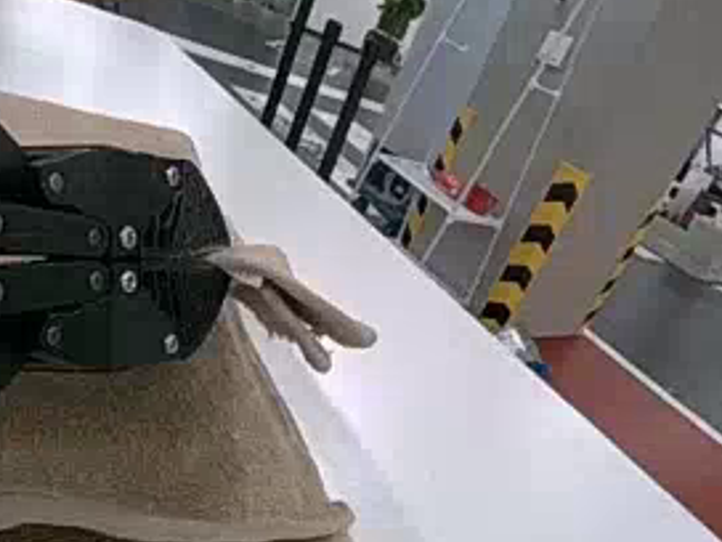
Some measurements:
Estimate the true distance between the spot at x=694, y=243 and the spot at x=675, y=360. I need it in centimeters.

approximately 338.8 cm

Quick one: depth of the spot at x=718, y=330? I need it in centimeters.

approximately 420.9 cm

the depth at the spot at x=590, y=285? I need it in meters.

approximately 2.681 m

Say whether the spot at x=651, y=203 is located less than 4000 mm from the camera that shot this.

yes

